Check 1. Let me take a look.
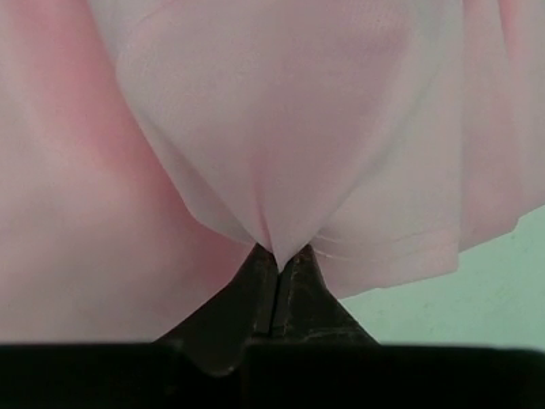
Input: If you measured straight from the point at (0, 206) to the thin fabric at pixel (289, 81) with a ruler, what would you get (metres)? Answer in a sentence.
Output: My estimate is 0.113 m.
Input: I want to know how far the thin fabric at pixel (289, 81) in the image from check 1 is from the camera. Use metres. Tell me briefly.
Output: About 0.187 m.
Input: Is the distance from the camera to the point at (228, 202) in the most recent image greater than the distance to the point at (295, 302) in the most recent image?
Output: yes
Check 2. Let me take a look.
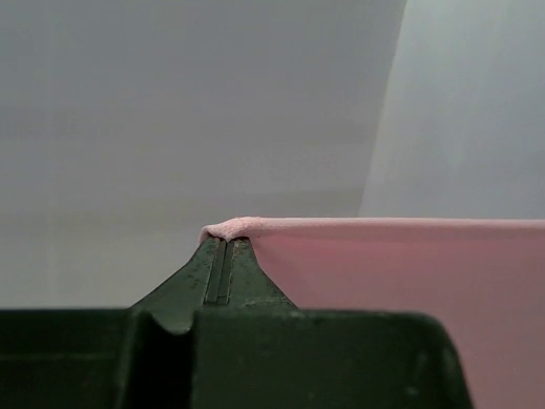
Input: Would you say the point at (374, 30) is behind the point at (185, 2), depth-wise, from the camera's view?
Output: yes
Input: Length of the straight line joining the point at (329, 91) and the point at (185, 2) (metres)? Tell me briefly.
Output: Estimated: 0.413 m.
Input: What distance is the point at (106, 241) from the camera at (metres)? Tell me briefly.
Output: Depth: 0.828 m.
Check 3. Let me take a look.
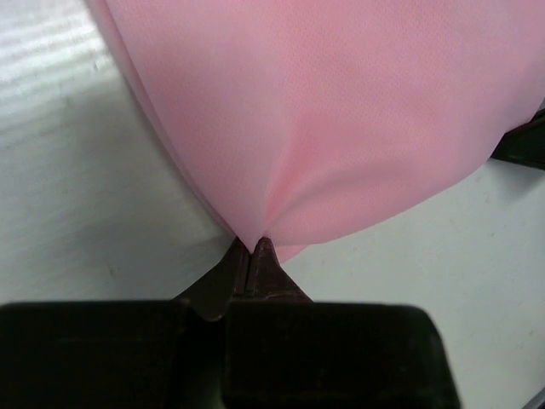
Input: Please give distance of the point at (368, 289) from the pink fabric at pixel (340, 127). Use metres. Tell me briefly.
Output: ~0.101 m
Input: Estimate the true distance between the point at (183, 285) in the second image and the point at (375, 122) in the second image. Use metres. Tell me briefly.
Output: Around 1.110 m, point to point.
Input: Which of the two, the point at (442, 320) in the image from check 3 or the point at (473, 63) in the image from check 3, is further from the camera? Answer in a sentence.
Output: The point at (442, 320) in the image from check 3 is farther.
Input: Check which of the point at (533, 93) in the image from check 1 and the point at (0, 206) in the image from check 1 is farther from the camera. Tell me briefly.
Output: the point at (533, 93) in the image from check 1
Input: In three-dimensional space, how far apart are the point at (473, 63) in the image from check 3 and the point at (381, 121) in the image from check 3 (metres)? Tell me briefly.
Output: 0.060 m
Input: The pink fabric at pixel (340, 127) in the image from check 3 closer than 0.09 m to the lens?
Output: no
